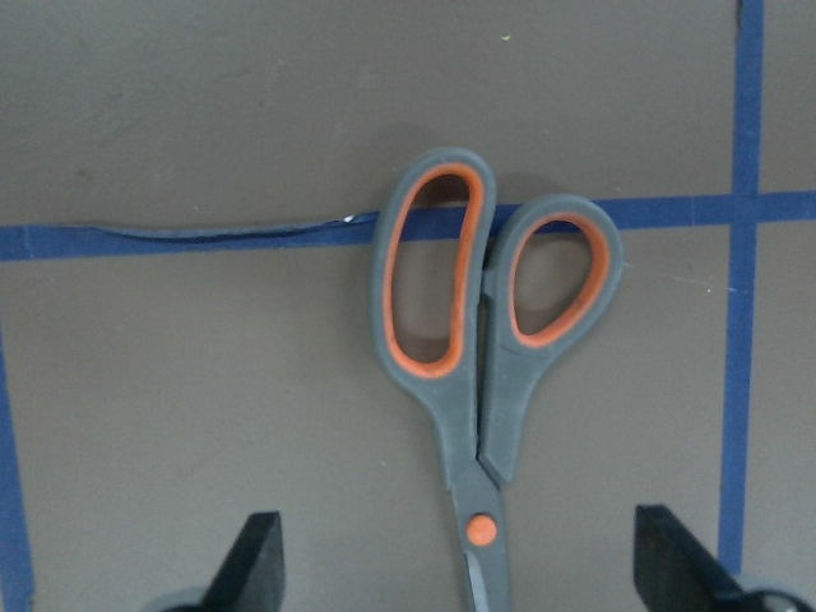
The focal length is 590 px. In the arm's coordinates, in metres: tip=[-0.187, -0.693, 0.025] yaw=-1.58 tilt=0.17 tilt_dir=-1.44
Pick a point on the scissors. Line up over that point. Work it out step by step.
Scissors: at (477, 411)
Where the gripper would land: (430, 475)
Offset right in the image: about 0.016 m
Offset up in the image: about 0.021 m
Image right, in the arm's axes = (cos(yaw), sin(yaw)) = (cos(-1.58), sin(-1.58)) = (-0.009, -1.000)
Image up, in the arm's axes = (-sin(yaw), cos(yaw)) = (1.000, -0.009)
Move = offset right * image right + offset up * image up = 0.016 * (-0.009, -1.000) + 0.021 * (1.000, -0.009) = (0.021, -0.016) m
Goal = tip + move = (-0.187, -0.693) + (0.021, -0.016) = (-0.166, -0.709) m
Distance to move = sqrt(0.021^2 + (-0.016)^2) = 0.026 m
Lined up to begin with (within 0.02 m)? 0.026 >= 0.02, so no
